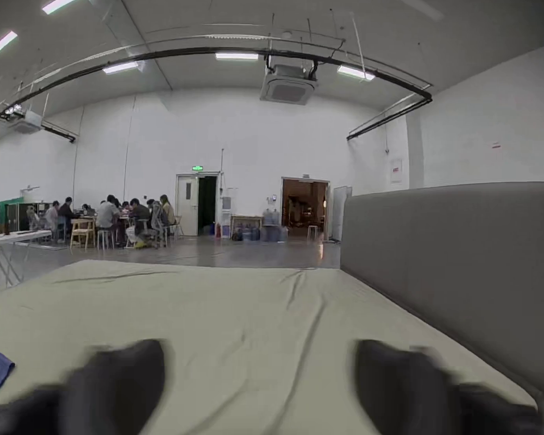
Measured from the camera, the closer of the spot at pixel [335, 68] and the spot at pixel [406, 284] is the spot at pixel [406, 284].
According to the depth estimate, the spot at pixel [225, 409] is 31 cm from the camera.
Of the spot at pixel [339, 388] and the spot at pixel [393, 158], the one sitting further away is the spot at pixel [393, 158].
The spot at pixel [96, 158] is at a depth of 635 cm.
